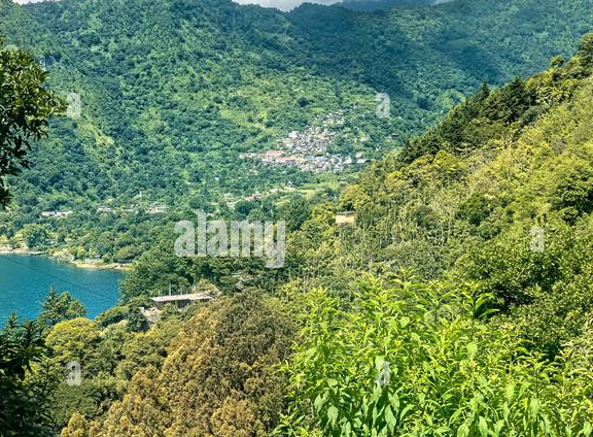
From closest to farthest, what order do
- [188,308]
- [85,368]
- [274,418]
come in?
[274,418] → [85,368] → [188,308]

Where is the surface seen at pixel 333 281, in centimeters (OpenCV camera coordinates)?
(241, 451, 4574)

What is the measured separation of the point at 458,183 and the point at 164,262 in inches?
1419

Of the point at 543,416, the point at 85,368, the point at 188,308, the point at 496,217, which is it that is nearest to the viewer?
the point at 543,416

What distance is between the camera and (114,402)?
34215mm

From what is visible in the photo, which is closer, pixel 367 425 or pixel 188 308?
pixel 367 425

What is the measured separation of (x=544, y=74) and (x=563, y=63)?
352 centimetres

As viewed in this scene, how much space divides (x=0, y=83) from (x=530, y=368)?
4553mm

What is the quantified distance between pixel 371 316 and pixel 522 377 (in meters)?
1.18

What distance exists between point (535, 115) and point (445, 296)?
51.8 metres

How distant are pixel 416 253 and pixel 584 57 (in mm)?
27556

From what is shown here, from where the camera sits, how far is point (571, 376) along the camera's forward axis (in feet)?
23.6

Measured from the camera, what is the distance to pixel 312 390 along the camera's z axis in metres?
4.59

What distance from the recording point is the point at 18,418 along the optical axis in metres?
3.73

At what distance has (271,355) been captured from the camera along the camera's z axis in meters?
33.3

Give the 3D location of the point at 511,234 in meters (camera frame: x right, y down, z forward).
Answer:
(9.19, 0.84, 29.80)

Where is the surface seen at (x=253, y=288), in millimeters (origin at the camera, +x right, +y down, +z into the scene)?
(-3337, 5406, 49723)

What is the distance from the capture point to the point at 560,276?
70.3ft

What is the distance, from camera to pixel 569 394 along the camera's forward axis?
5363 mm

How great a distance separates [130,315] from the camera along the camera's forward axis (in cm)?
6315

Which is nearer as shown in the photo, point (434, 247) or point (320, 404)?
point (320, 404)

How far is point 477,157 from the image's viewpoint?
5344 cm
